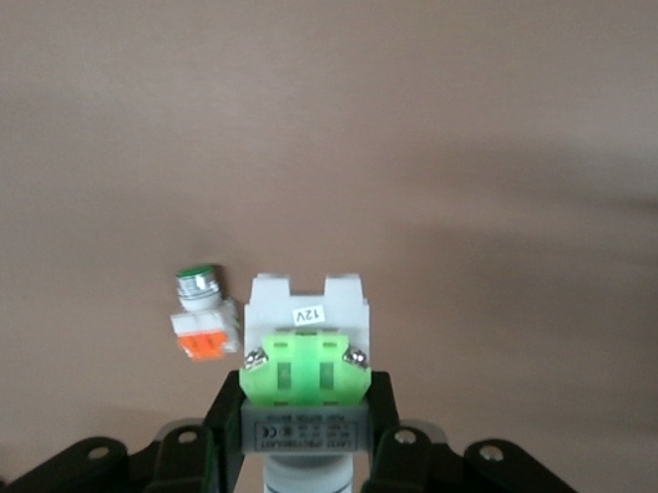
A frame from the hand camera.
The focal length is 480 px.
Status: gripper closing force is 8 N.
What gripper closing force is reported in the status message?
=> The reported gripper closing force is 8 N.
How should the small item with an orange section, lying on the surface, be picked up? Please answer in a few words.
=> Gently, by the sides of its body.
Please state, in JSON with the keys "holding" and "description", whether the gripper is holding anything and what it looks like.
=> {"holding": true, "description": "a pale grey and white component with a bright green section and a small label reading 12V"}
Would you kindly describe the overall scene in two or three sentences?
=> A black gripper is positioned above a plain brownish surface, with a pale component that has a bright green section between its fingers. To the left lies a smaller item with a green-rimmed cylindrical top, a white body and an orange section. The rest of the surface appears empty, with soft shadows or reflections on the right.
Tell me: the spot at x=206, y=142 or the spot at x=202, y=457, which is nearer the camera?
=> the spot at x=202, y=457
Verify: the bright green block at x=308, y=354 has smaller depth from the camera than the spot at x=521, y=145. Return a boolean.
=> true
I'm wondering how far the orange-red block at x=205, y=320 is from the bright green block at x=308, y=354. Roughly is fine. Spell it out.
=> twenty-one centimetres
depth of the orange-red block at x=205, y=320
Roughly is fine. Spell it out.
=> thirty-four centimetres
